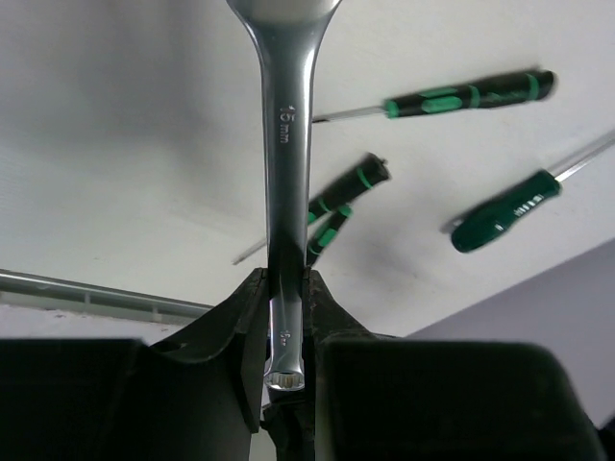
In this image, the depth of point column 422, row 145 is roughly 0.25 metres.
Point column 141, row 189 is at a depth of 0.22 metres.
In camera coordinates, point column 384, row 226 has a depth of 0.33 metres.
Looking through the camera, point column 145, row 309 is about 0.35 metres away.
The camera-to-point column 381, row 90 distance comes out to 0.21 metres.
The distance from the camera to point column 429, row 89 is 0.22 metres.
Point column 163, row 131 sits 0.19 metres from the camera.
